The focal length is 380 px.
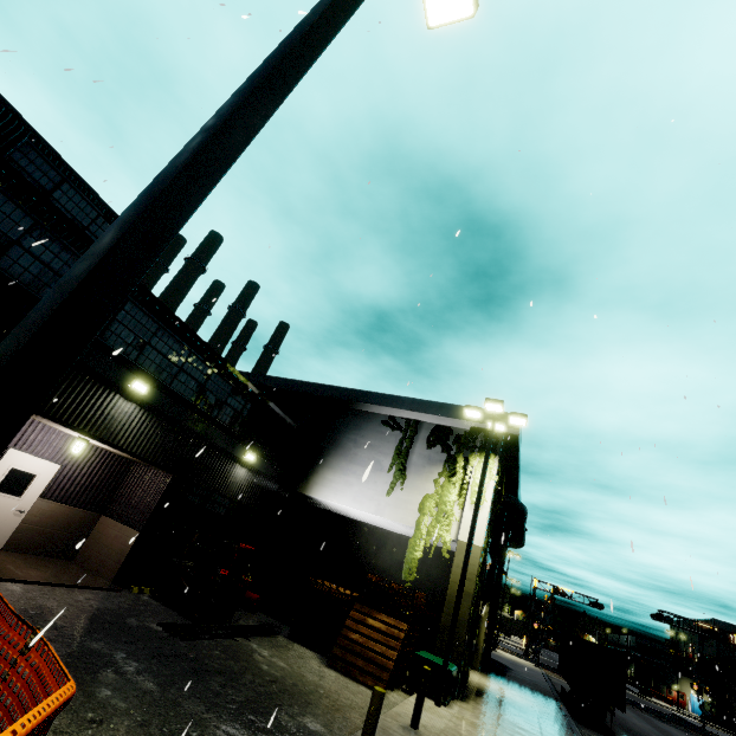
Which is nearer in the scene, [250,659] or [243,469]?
[250,659]

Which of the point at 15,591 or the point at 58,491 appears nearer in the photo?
the point at 15,591

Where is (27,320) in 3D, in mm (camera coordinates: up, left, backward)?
(188, 1369, -1546)

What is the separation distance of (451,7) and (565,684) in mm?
47163

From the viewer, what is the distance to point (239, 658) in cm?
945

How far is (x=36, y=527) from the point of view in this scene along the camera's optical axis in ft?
37.0

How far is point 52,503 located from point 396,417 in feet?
45.3

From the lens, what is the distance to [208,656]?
8.86 m

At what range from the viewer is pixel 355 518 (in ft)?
70.0

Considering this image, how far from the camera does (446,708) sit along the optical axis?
1130 centimetres

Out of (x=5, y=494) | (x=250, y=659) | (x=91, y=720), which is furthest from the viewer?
(x=5, y=494)

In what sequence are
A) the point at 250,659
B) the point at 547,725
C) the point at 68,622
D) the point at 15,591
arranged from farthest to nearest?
the point at 547,725, the point at 250,659, the point at 15,591, the point at 68,622

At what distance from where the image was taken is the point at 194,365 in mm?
13416

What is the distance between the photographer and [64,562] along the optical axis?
1174cm

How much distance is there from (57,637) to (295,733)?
15.6 ft

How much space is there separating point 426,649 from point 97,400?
17.0 meters

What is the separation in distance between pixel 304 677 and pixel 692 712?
9464 centimetres

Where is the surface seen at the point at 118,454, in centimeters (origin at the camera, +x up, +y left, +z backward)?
(-297, 836, -1280)

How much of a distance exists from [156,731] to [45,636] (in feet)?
10.8

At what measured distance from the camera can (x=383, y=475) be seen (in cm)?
1812

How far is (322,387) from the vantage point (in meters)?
21.0

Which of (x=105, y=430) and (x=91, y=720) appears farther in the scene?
(x=105, y=430)

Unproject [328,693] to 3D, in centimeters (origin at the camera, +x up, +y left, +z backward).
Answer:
(-813, 97, -930)
